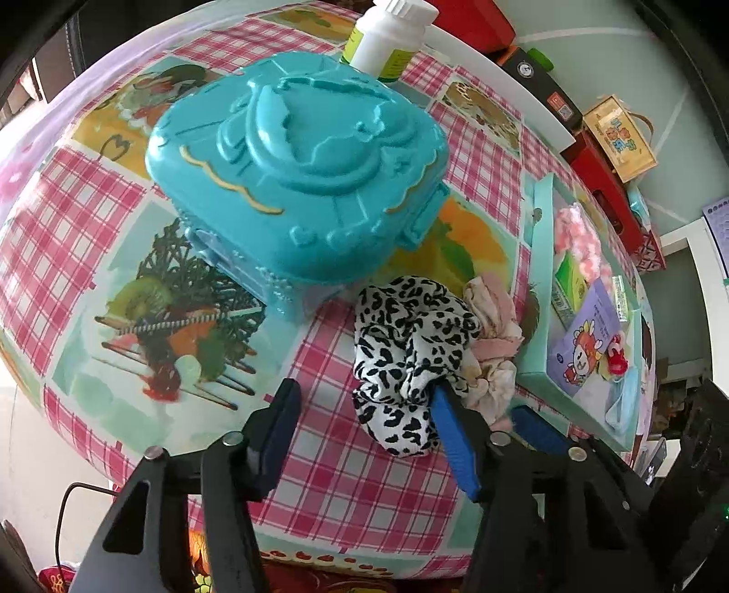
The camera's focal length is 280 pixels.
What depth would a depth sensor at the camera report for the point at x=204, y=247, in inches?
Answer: 3.6 inches
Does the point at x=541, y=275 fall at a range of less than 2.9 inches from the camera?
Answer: nope
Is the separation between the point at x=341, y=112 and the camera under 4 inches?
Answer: yep
